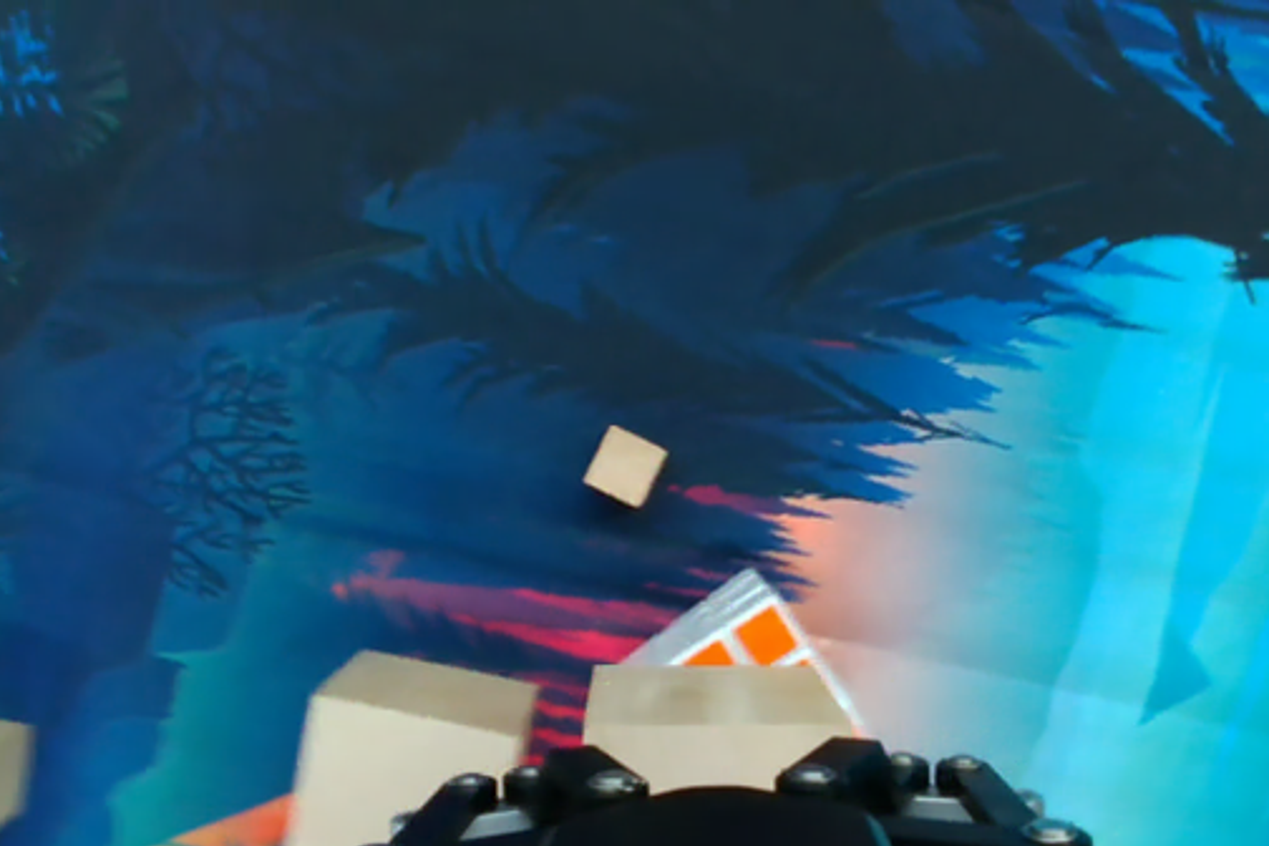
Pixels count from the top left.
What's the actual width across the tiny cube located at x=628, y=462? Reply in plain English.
I'd say 0.019m.
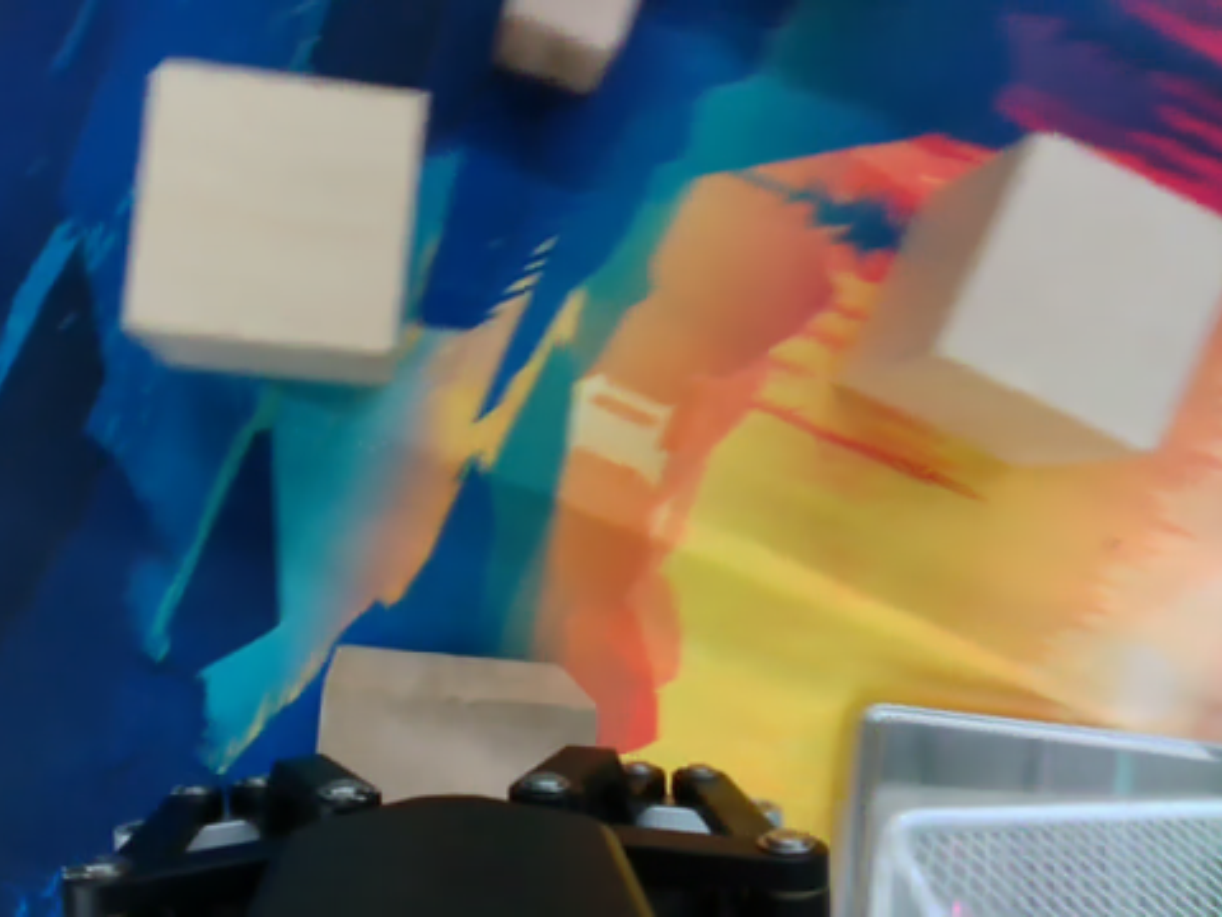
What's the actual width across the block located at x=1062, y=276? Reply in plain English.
I'd say 0.081m.
